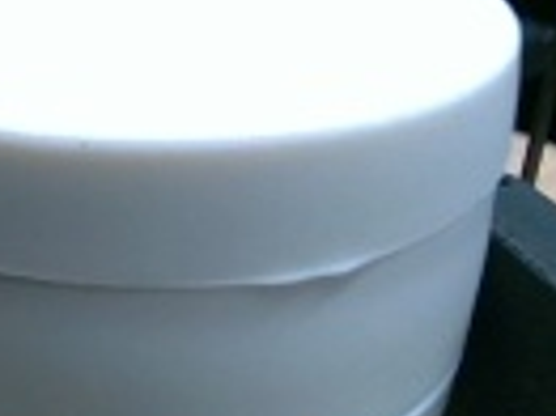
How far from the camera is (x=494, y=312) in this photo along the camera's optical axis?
0.297ft

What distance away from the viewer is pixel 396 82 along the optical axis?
0.213 ft

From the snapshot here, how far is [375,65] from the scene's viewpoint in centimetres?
6.8

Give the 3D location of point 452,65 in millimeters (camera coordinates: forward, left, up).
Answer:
(68, -11, 10)

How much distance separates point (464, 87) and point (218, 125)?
0.019m

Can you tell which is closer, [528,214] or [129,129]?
[129,129]

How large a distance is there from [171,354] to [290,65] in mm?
22

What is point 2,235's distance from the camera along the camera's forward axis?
5.8 cm

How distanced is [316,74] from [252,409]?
0.077ft

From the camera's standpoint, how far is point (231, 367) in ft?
0.209

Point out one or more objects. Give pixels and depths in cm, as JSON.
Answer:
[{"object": "white lid", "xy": [163, 146], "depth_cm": 5.6}]

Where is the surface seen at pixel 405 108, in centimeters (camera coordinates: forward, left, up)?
(6.4, -0.8, 0.7)

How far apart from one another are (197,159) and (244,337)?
0.043 ft

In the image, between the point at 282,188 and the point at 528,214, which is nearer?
the point at 282,188

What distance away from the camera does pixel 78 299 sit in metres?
0.060

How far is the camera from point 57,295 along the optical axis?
0.195 feet

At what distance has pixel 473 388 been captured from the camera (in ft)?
0.310
